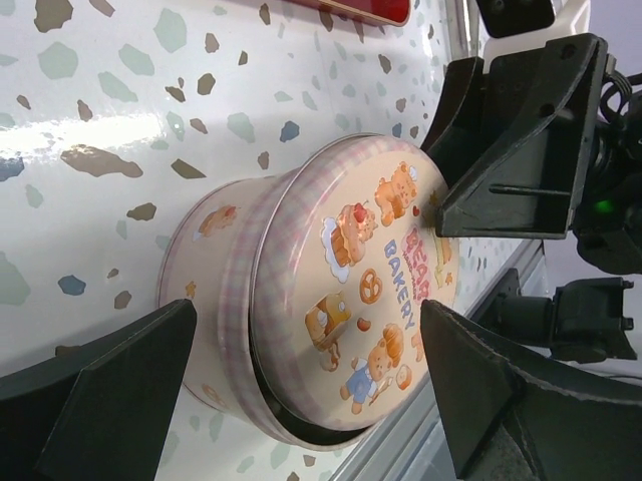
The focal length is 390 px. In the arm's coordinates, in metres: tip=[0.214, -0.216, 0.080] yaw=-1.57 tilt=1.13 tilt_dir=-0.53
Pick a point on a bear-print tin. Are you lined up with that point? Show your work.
Bear-print tin: pixel (306, 268)
Where the gripper would land, going straight down: (305, 308)
Offset right in the picture ≈ -0.008 m
Offset up in the picture ≈ 0.015 m
Picture right, in the arm's axes = (cos(yaw), sin(yaw)) = (cos(-1.57), sin(-1.57)) = (0.001, -1.000)
Picture up, in the arm's axes = (-sin(yaw), cos(yaw)) = (1.000, 0.001)
Move = offset right × picture right + offset up × picture up = -0.008 × (0.001, -1.000) + 0.015 × (1.000, 0.001) = (0.015, 0.008) m
Goal = tip + move = (0.214, -0.216) + (0.015, 0.008) = (0.229, -0.208) m
Distance to move = √(0.015² + 0.008²) = 0.017 m
Lined up (within 0.02 m)? 0.017 < 0.02, so yes
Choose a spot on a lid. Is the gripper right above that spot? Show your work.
Lid: pixel (351, 260)
Where the gripper would land, going straight down: (305, 308)
Offset right in the picture ≈ 0.016 m
Offset up in the picture ≈ 0.018 m
Picture right, in the arm's axes = (cos(yaw), sin(yaw)) = (cos(-1.57), sin(-1.57)) = (0.001, -1.000)
Picture up, in the arm's axes = (-sin(yaw), cos(yaw)) = (1.000, 0.001)
Move = offset right × picture right + offset up × picture up = 0.016 × (0.001, -1.000) + 0.018 × (1.000, 0.001) = (0.018, -0.016) m
Goal = tip + move = (0.214, -0.216) + (0.018, -0.016) = (0.232, -0.232) m
Distance to move = √(0.018² + (-0.016)²) = 0.024 m
Lined up (within 0.02 m)? 0.024 ≥ 0.02, so no
